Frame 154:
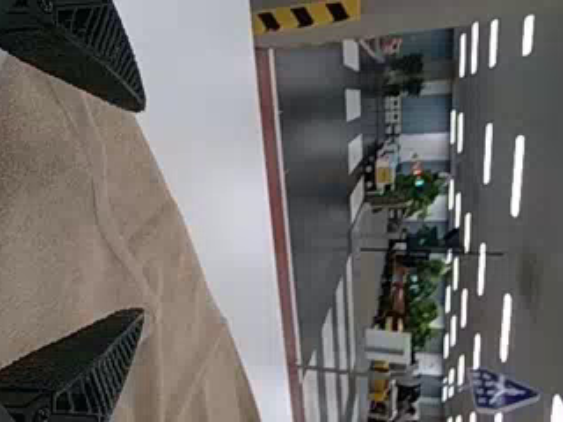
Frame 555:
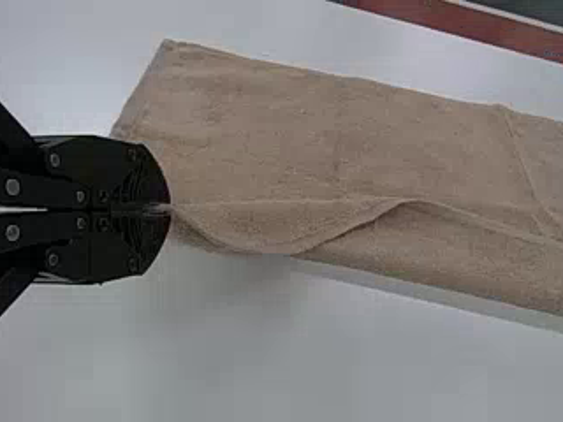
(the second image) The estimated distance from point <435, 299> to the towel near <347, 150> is 0.16 meters.
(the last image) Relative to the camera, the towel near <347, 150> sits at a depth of 0.36 meters.
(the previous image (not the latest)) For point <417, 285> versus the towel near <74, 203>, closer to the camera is the towel near <74, 203>.
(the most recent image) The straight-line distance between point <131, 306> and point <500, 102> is 0.46 meters.
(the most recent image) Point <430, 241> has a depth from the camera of 0.30 meters.
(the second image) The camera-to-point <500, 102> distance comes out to 0.45 meters.
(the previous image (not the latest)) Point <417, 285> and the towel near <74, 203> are 13.36 meters apart.
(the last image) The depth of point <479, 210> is 0.33 meters.
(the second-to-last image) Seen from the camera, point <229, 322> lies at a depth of 0.53 meters.
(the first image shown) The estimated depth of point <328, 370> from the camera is 3.62 meters.
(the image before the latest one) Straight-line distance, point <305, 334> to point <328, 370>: 0.42 meters.
